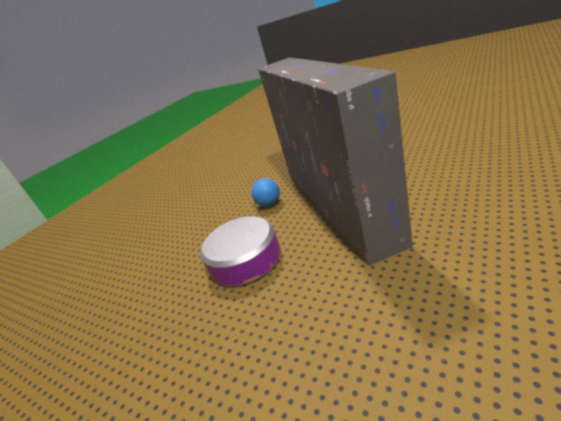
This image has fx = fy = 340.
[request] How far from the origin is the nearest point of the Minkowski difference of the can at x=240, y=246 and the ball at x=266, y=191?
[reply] 2 in
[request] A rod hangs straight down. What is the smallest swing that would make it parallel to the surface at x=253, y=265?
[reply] 0°
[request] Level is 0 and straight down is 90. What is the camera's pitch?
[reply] 30°
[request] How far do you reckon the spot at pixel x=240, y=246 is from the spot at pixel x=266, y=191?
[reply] 5 in
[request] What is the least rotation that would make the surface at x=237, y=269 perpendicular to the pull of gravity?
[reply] 90°
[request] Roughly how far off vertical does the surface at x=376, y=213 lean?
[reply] 0°
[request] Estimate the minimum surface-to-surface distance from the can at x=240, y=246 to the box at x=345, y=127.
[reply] 3 in
